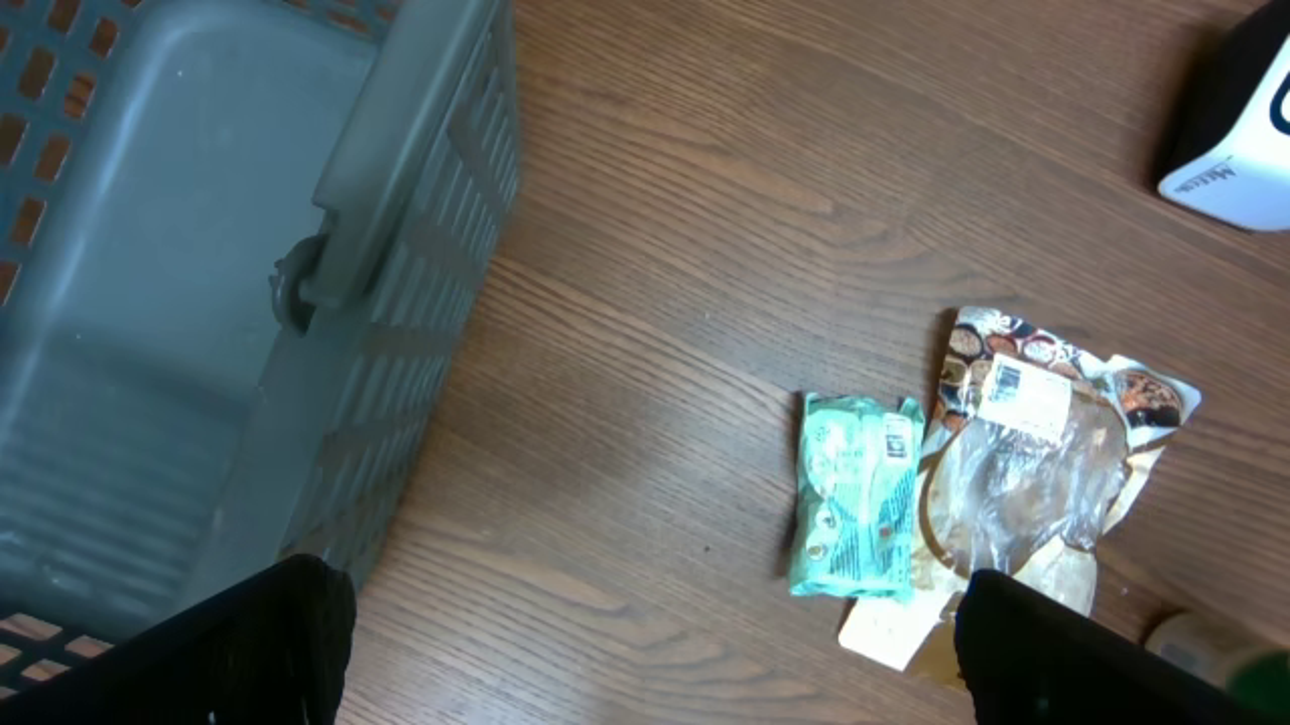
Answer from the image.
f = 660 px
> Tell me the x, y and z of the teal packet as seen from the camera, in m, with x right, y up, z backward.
(0.125, -0.053, -0.389)
